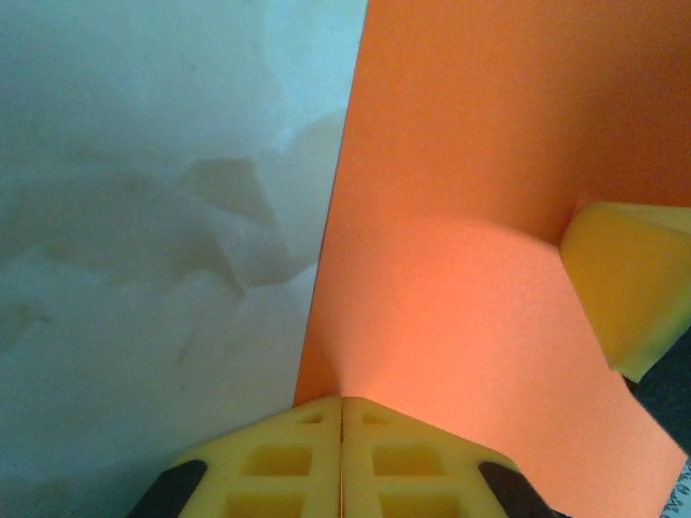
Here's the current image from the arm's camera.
- pre-approach gripper alignment for the sheet at (x=475, y=216) (centimetres): right: 2.8; up: 4.1
- gripper approach offset of the sheet at (x=475, y=216) (centimetres): 1.6
